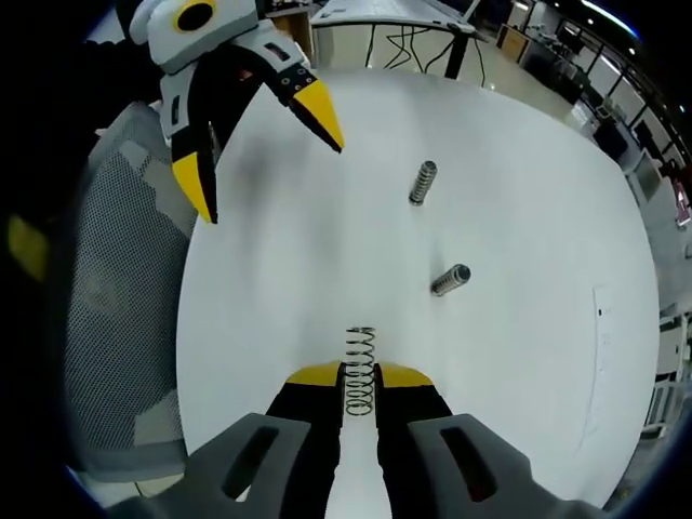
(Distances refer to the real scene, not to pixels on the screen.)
1. What is the Euclidean distance between the spot at (283, 186) and the spot at (353, 250)?
11 cm
2. Which of these is closer to the viewer: the spot at (199, 297) or the spot at (188, 152)?
the spot at (188, 152)
3. Does the spot at (283, 186) appear deeper in the image than the spot at (360, 452)?
yes
4. Depth of the spot at (353, 250) from the viewer?
22 cm
